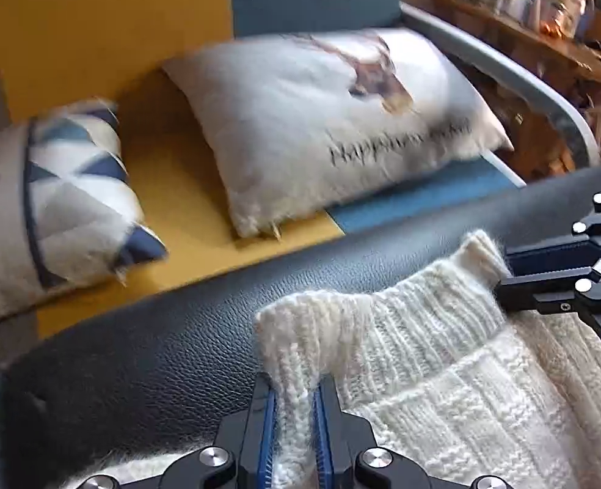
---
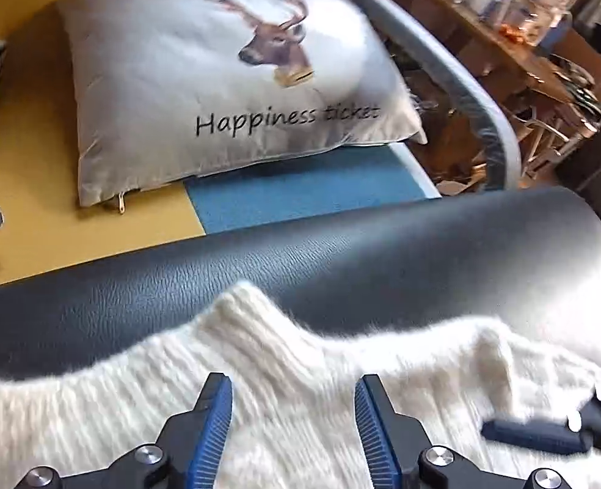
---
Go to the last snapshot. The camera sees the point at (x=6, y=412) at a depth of 8.4 cm.
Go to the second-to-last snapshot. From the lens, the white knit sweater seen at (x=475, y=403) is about 12.7 cm away.
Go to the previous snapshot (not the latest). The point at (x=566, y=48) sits 79.3 cm from the camera.
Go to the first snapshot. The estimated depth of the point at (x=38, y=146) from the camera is 35.2 cm.
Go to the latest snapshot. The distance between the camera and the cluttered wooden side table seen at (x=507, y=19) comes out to 84.4 cm.
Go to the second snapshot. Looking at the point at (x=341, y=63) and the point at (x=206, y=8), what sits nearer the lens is the point at (x=206, y=8).
